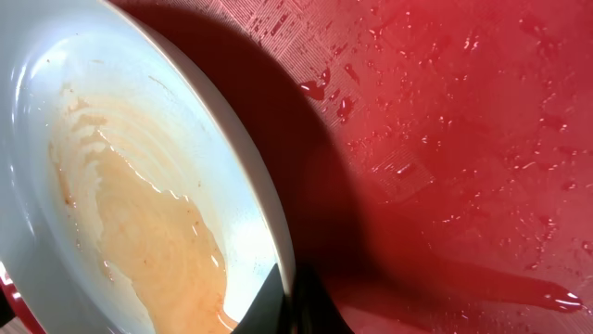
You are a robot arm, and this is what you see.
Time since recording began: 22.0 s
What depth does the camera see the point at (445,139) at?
It's 2.7 in away.
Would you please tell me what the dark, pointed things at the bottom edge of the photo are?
They appear to be the tips of the gripper's fingers.
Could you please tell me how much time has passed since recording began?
22.0 seconds have passed since recording began.
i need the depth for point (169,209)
Depth: 4.6 in.
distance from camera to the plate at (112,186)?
Its depth is about 5.0 in.
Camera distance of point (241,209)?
Approximately 3.9 in.
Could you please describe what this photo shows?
A pale dish with some brownish liquid in it is seen close up on the left, held at an angle over a red surface. The red surface is wet, with droplets and streaks across it. Dark gripper tips appear at the bottom edge, by the rim of the dish.
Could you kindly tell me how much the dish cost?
Sorry, the photo can't show that.
